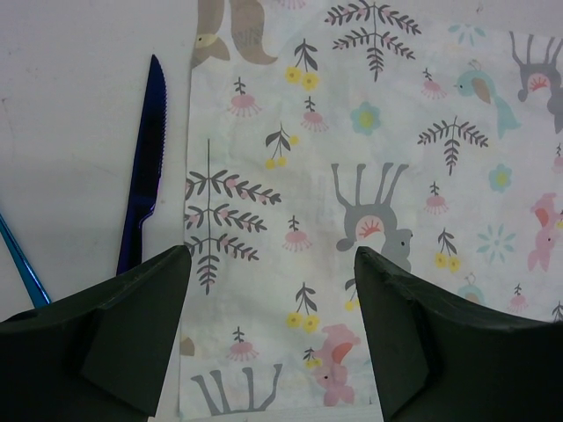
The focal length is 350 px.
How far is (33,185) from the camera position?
23.7 centimetres

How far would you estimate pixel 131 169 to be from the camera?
0.821 feet

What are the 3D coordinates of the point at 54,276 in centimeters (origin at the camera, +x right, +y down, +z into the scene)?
(-16.3, 4.3, 24.3)

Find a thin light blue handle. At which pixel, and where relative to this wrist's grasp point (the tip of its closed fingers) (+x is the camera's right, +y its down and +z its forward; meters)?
[17, 255], offset (-0.180, 0.011, 0.087)

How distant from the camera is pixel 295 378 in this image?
11.17 inches

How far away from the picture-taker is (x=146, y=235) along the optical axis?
0.836 feet

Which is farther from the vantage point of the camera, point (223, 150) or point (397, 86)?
point (397, 86)

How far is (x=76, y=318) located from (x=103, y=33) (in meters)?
0.244

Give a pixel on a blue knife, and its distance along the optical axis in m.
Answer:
[145,171], 0.252 m

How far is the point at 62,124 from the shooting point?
0.239 meters

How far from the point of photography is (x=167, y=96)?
9.96 inches

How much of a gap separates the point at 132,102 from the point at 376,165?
19.6 centimetres

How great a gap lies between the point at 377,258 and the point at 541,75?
0.326 m

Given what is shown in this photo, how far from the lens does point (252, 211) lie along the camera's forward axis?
26.9cm

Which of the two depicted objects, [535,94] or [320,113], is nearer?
[320,113]

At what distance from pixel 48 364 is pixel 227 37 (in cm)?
25.6

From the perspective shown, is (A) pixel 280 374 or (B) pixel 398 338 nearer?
(B) pixel 398 338

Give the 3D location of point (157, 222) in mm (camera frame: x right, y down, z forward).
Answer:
(-95, 5, 256)

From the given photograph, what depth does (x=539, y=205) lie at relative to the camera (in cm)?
32.8
